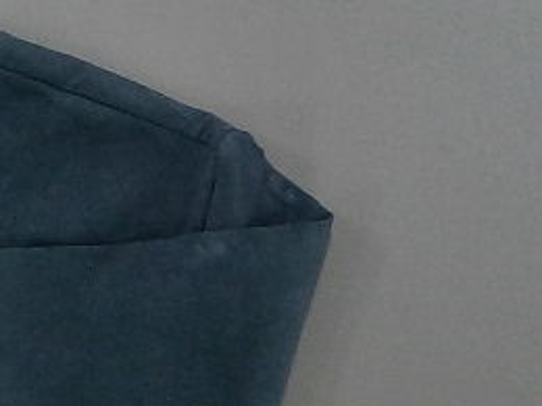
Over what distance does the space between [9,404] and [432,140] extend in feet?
0.565

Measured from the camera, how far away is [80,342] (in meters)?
0.334

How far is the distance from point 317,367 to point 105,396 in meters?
0.074

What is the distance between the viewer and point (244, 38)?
346 mm

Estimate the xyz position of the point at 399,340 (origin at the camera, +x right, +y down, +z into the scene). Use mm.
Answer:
(42, 45, 322)

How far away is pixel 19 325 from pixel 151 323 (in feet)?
0.158

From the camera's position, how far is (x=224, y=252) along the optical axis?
1.061 ft

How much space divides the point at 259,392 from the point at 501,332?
0.263ft

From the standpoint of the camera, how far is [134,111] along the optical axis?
13.60 inches

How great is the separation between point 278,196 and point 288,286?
3.1 cm

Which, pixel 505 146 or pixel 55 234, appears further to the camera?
pixel 55 234

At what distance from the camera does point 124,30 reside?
1.167ft

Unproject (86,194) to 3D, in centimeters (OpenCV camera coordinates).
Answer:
(-6.7, -0.3, 34.6)

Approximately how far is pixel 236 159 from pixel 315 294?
5.3 cm

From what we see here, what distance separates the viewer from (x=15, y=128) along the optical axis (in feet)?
1.168

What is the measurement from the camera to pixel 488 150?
323mm

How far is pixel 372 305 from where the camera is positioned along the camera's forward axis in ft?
1.066

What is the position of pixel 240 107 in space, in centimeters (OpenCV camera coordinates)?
(-1.1, -3.4, 34.3)

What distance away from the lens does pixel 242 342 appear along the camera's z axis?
32.3cm

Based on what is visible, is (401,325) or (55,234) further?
(55,234)
